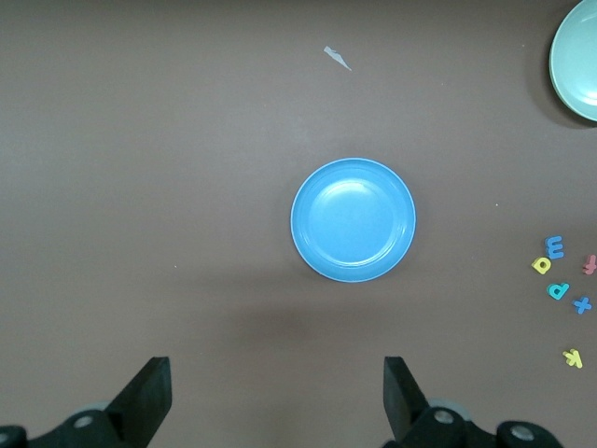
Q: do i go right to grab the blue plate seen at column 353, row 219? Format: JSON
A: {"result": true}
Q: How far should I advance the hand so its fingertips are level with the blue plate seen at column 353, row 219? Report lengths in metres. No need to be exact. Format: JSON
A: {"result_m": 0.43}
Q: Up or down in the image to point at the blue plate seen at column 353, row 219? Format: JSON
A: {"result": "up"}
